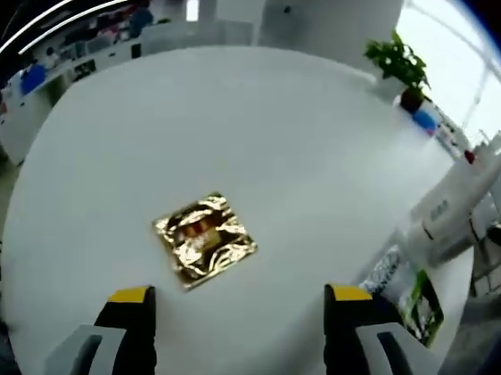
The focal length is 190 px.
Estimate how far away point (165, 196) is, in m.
0.16
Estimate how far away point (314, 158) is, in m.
0.21
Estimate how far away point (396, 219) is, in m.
0.17
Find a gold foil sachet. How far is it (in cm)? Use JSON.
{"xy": [204, 237], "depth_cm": 14.4}
